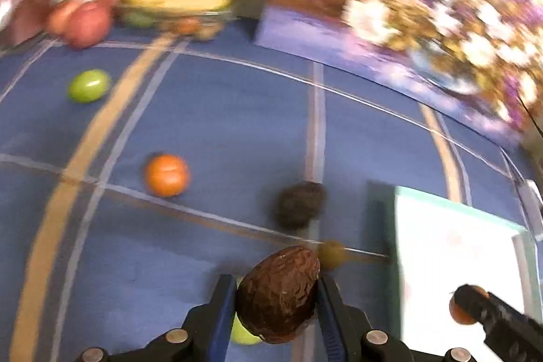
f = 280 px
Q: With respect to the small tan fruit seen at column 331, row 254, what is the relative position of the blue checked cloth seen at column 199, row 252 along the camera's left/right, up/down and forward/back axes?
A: 107 millimetres to the left; 3 millimetres up; 9 millimetres back.
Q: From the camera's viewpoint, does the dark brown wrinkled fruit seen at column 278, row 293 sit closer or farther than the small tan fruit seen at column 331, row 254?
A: Closer.
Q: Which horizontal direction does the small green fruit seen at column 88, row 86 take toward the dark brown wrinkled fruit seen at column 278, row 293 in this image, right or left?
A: Right.
